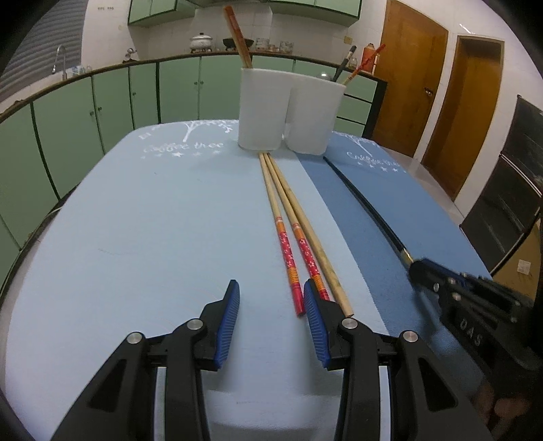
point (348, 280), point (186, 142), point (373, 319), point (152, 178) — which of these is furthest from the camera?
point (186, 142)

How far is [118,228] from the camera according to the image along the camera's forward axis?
0.15m

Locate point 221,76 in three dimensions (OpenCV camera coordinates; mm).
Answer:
(-443, -1364, 1425)

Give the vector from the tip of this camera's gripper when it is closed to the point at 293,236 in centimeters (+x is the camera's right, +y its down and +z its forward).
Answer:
(1.8, -3.0, 4.4)

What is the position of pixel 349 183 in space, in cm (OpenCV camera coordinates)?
(10.1, -6.2, 25.4)

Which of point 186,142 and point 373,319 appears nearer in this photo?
point 373,319

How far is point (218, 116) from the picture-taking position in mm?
1713

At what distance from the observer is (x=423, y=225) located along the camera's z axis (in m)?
0.22

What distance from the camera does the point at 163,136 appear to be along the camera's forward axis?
30.7 centimetres

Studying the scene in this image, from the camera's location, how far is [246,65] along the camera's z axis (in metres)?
0.20

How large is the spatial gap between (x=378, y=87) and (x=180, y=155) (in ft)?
6.20

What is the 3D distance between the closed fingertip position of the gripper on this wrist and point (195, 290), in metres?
0.05

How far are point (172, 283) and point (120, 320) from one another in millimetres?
48

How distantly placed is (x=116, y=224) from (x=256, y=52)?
1.85 meters

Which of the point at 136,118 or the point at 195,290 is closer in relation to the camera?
the point at 195,290

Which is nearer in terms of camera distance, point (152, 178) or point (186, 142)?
point (152, 178)

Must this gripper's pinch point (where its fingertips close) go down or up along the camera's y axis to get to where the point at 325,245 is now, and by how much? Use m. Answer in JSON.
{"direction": "up", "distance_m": 0.023}

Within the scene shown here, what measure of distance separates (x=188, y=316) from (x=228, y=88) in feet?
6.40

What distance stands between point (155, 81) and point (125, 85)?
475 millimetres

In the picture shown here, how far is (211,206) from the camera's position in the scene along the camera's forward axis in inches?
7.49

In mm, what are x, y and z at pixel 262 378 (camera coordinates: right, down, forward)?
(-5, 82, 94)

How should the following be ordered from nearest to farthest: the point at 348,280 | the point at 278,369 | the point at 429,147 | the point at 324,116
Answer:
the point at 278,369 < the point at 348,280 < the point at 324,116 < the point at 429,147

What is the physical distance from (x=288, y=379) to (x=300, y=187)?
0.629 feet

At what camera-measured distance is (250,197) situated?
20.7cm

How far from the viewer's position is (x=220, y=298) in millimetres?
128

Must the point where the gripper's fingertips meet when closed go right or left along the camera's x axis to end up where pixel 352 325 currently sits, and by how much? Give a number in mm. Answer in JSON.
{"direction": "right", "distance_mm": 33}

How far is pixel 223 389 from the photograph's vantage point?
86 mm
